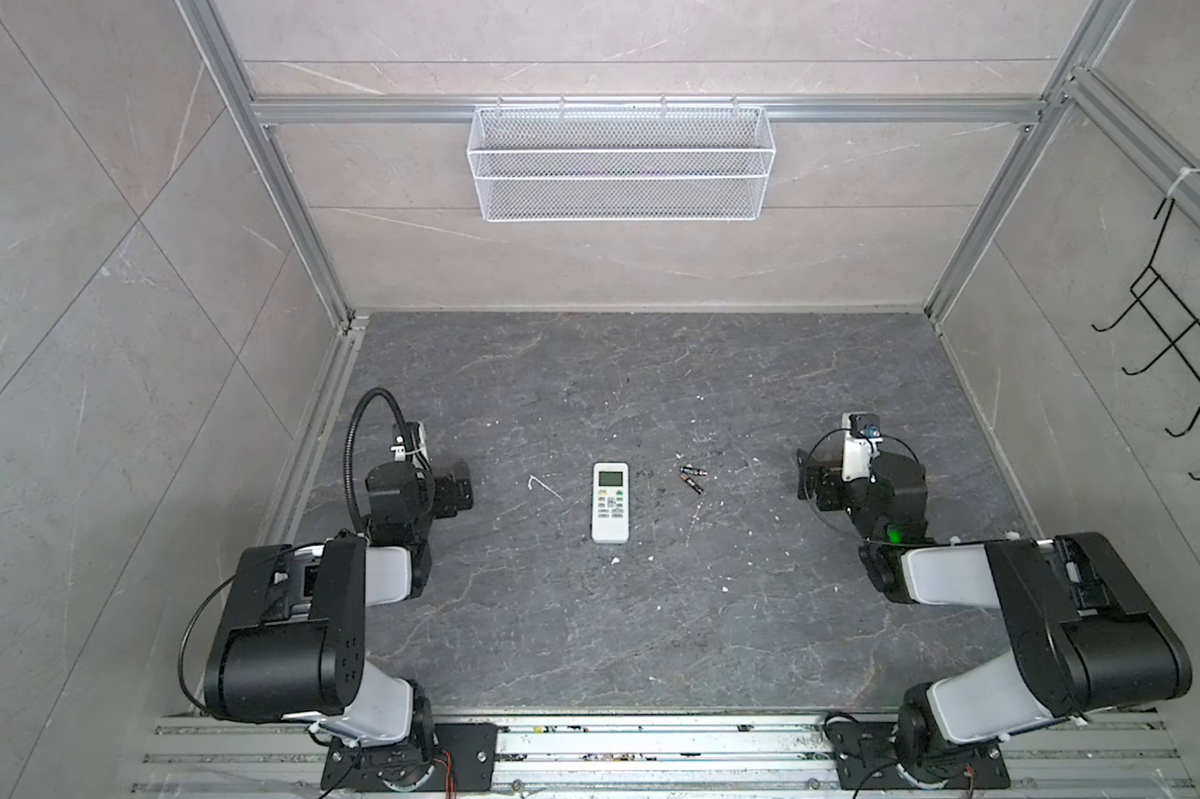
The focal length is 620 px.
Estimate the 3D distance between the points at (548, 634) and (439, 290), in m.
0.689
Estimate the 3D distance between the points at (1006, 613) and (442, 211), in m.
0.966
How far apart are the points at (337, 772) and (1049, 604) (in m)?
0.770
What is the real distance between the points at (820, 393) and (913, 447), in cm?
17.4
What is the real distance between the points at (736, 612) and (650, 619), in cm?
12.0
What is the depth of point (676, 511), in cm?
96.1
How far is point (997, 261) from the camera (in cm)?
110.4
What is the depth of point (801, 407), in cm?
108.9
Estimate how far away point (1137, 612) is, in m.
0.469
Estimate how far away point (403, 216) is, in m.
1.088
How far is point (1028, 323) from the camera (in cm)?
101.6
